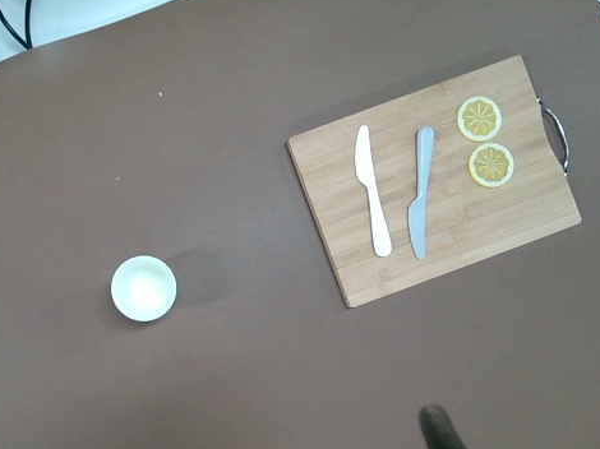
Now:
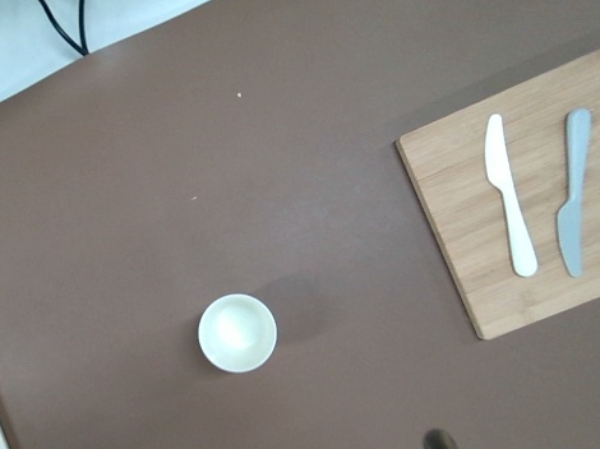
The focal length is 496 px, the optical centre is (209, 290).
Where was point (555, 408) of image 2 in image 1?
[404, 366]
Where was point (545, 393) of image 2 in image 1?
[397, 353]
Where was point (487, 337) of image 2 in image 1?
[352, 305]
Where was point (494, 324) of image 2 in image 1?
[358, 295]
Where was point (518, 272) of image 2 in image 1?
[378, 253]
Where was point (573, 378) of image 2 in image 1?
[418, 341]
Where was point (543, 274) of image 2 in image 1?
[396, 256]
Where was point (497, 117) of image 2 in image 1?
[365, 128]
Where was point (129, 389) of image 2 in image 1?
[52, 341]
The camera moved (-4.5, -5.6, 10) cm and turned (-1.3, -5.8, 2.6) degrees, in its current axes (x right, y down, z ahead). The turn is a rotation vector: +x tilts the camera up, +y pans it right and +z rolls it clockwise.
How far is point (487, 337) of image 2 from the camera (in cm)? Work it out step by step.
Same point in image 1: (352, 305)
Lens distortion: small
Corrected for the turn = (352, 305) rotated by (1.3, 5.8, -2.6) degrees = (408, 286)
Parallax in x = 408 - 487 = -79 px
Pixels from centre = 408 - 209 = 199 px
Depth = (focal length * move right - pixels from centre * move ahead) / parallax = (496 * (-4.5) - 199 * 10) / (-79) = (-2232 - 1990) / (-79) = -4222 / (-79) = 53.4 cm
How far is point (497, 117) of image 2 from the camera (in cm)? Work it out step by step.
Same point in image 1: (365, 128)
Lens distortion: small
Corrected for the turn = (365, 128) rotated by (1.3, 5.8, -2.6) degrees = (415, 101)
Parallax in x = 415 - 497 = -82 px
Pixels from centre = 415 - 209 = 206 px
Depth = (focal length * move right - pixels from centre * move ahead) / parallax = (496 * (-4.5) - 206 * 10) / (-82) = (-2232 - 2060) / (-82) = -4292 / (-82) = 52.3 cm
